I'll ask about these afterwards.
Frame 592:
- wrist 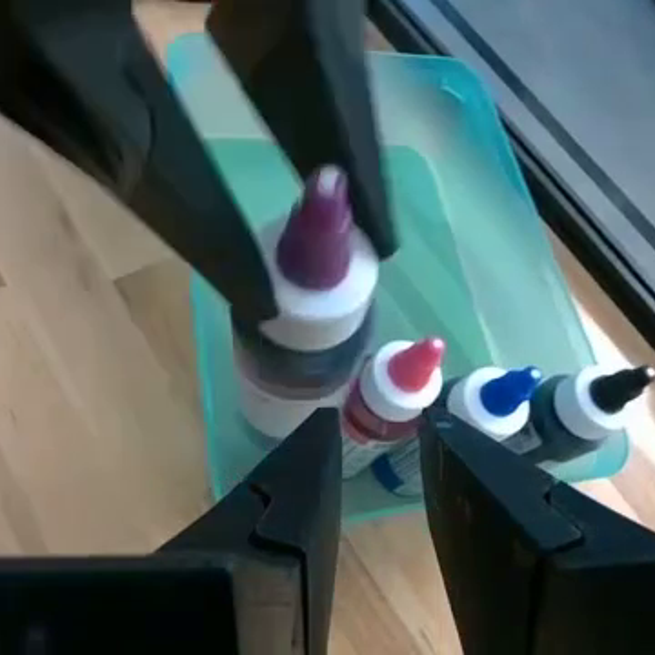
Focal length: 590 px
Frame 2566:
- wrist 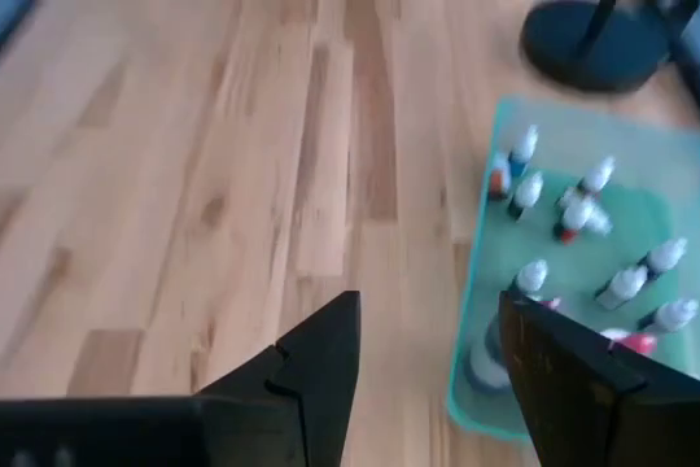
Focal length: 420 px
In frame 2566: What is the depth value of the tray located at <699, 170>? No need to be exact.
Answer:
The camera is separated from the tray located at <699, 170> by 33 centimetres.
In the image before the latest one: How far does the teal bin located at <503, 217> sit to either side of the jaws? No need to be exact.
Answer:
To be in line with the teal bin located at <503, 217>, the fingertips should slide 10 centimetres right.
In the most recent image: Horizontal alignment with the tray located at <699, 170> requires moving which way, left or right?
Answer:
The side of the gripper that the tray located at <699, 170> is on is the right.
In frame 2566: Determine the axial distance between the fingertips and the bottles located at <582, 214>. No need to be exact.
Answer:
The along-axis distance from the fingertips to the bottles located at <582, 214> works out to 22 centimetres.
